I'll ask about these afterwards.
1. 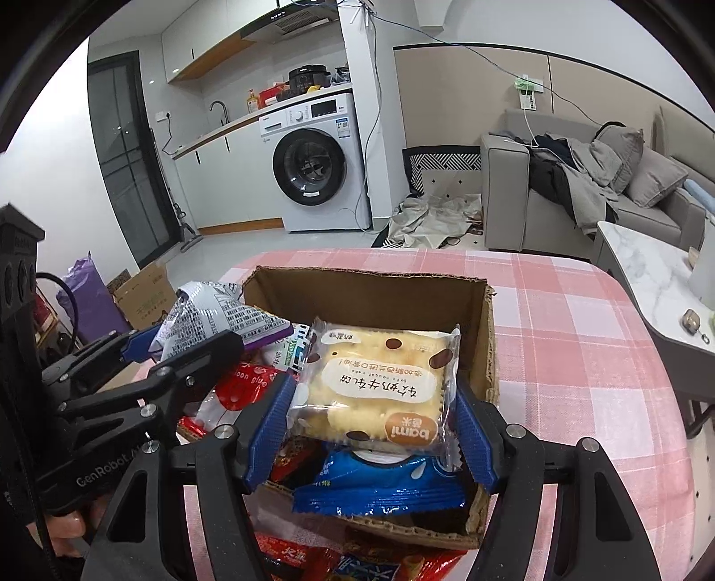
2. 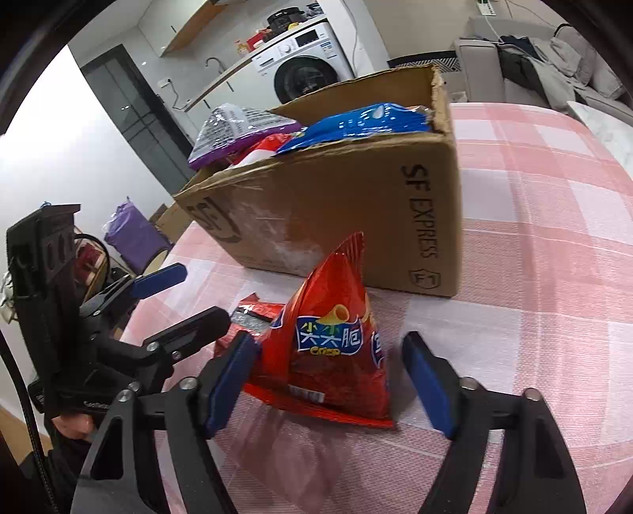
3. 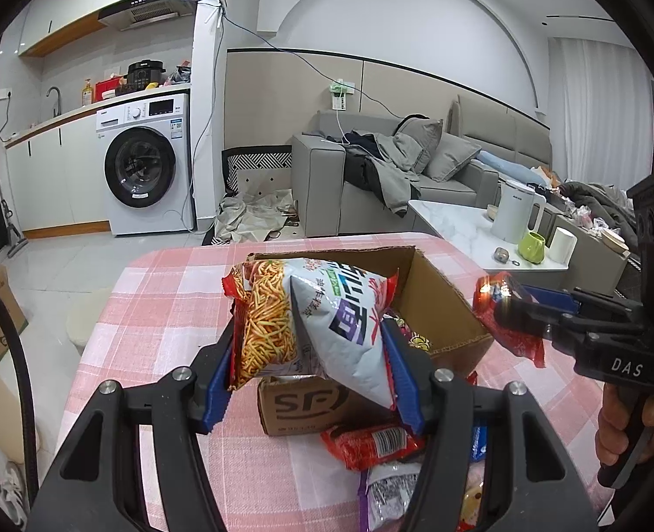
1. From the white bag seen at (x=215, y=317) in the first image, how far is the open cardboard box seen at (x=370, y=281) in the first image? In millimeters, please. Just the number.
121
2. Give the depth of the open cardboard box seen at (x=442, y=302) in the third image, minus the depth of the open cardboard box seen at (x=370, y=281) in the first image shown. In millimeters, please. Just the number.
96
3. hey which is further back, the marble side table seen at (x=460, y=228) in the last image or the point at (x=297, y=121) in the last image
point at (x=297, y=121) in the last image
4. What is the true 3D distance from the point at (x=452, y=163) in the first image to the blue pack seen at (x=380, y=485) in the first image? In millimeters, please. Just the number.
2058
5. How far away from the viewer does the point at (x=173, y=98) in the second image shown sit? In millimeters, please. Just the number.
1748
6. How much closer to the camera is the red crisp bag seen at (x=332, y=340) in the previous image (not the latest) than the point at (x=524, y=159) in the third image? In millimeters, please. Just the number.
2424
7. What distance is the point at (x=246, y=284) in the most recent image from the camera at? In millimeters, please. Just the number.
101
